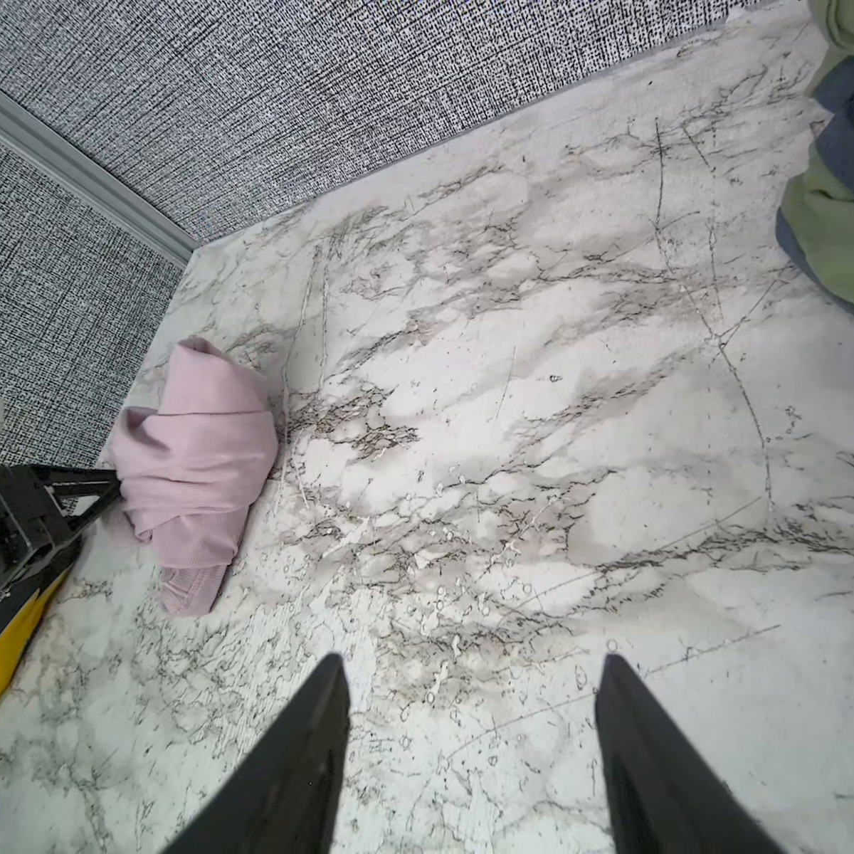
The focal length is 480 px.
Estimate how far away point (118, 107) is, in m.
0.600
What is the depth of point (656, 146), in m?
0.353
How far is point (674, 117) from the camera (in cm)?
35.6
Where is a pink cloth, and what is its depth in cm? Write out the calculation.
Location: (193, 455)
Edge pixels: (110, 444), (251, 503)
Span in pixels = √((251 - 110)² + (503 - 444)²) = 153 px
Real span ≈ 12.3 cm
Distance from the camera = focal length × real span / span in pixels = 480 × 12.3 / 153 = 38.6 cm
